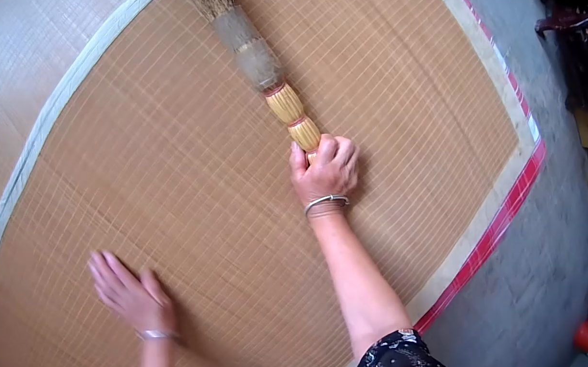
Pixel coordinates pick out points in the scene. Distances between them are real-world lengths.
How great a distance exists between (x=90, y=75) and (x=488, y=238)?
81.5 centimetres

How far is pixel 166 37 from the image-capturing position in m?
0.33

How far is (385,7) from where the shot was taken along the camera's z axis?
1.345 ft

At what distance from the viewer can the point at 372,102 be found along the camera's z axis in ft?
1.42

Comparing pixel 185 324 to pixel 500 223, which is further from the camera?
pixel 500 223

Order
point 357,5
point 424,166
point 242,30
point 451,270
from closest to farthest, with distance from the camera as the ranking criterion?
point 242,30
point 357,5
point 424,166
point 451,270

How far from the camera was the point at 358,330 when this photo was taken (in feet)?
1.08

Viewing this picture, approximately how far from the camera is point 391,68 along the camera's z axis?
1.413 feet

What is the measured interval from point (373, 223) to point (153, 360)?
1.342ft

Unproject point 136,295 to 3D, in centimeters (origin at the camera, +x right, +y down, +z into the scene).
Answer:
(-23.0, 16.4, 37.0)

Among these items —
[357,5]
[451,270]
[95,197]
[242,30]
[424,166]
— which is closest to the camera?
[242,30]

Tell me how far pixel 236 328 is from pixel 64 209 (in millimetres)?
335

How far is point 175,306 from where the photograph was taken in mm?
412

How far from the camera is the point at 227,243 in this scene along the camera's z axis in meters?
0.42

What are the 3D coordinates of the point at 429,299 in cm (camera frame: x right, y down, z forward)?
(27.7, 23.8, 53.3)

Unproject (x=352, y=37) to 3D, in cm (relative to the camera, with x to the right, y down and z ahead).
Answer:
(8.7, -21.9, 40.2)

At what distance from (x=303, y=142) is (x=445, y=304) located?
0.52m

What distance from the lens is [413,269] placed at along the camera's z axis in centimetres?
51.6

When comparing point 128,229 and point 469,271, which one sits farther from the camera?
point 469,271

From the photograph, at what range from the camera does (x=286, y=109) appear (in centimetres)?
37.7

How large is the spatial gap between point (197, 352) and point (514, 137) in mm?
782

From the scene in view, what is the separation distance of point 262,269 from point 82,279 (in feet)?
0.98

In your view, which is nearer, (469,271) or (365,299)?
(365,299)
